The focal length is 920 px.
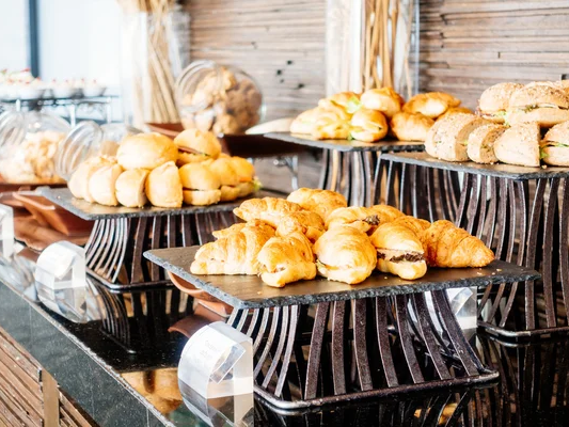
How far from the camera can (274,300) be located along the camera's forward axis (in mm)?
1458

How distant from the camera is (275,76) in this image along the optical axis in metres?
5.47

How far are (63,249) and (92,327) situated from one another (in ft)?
1.03

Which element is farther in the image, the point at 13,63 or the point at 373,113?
the point at 13,63

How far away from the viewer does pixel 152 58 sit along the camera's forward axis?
5234 mm

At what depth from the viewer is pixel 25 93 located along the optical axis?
23.8 ft

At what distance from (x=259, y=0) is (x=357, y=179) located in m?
2.05

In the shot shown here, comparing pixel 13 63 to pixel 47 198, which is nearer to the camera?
pixel 47 198

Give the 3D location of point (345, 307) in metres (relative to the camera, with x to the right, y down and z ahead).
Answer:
(0.11, 0.17, 1.67)

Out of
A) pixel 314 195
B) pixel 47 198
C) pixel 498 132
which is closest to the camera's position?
pixel 314 195

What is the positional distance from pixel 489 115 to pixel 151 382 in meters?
1.31

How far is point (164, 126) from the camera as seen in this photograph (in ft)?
15.1

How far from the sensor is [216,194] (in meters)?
2.50

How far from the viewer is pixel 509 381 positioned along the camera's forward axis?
1712 mm

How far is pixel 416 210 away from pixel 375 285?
67.4 inches

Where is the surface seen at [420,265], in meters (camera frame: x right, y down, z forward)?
(0.23, 0.09, 1.57)

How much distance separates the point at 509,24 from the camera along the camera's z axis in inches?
141

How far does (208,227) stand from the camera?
2554 millimetres

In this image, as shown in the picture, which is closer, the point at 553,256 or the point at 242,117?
the point at 553,256

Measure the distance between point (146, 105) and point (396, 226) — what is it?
12.6ft

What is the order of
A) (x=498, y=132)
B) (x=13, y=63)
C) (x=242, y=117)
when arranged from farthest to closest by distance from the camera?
(x=13, y=63) > (x=242, y=117) > (x=498, y=132)

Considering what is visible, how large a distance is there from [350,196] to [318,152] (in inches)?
58.1

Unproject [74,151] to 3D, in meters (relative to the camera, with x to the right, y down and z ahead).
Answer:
(-0.68, -0.20, 2.99)
